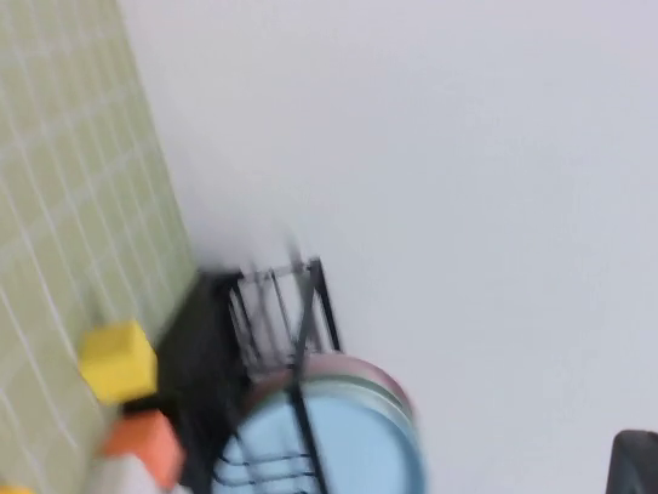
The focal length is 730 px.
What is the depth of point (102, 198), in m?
0.569
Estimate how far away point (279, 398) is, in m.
0.621
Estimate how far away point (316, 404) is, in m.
0.639
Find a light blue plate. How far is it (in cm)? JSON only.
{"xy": [365, 433], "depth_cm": 65.6}
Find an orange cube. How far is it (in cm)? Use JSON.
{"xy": [143, 436], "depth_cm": 49.1}
